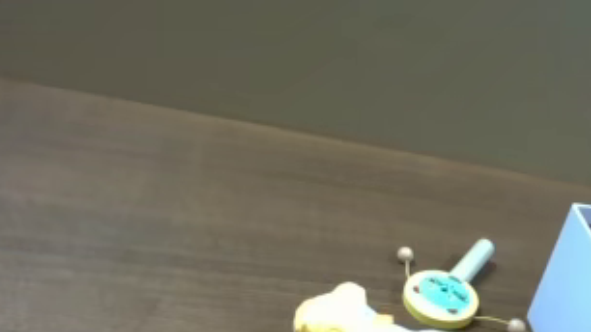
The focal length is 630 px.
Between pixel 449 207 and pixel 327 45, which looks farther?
pixel 327 45

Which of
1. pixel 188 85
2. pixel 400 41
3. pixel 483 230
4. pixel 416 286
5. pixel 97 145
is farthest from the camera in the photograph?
pixel 188 85

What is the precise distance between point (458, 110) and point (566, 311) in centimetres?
28.6

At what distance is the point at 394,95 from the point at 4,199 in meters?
0.332

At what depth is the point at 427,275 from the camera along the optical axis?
16.21 inches

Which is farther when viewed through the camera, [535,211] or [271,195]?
[535,211]

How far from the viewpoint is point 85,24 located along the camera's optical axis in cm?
60.2

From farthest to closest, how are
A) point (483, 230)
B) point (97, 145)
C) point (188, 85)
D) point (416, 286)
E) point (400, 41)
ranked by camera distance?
point (188, 85) → point (400, 41) → point (97, 145) → point (483, 230) → point (416, 286)

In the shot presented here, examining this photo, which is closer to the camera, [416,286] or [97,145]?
[416,286]

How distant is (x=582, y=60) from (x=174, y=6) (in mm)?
370

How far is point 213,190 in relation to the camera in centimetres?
49.8

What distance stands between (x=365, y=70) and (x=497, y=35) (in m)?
0.124

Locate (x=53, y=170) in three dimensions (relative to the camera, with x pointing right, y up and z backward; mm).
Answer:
(-172, -5, -493)

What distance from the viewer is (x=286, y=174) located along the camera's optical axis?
539 millimetres

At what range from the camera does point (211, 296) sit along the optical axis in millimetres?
385

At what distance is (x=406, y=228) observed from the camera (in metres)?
0.485

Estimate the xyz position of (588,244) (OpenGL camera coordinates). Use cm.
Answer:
(16.6, -4.4, -33.2)

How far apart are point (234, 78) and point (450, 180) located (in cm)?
22.3

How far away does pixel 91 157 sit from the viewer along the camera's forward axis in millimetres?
519

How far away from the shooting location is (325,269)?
0.423 m

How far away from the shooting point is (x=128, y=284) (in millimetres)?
386

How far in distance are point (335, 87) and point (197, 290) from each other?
10.90 inches

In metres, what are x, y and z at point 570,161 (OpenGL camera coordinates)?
(0.279, 0.007, -0.604)
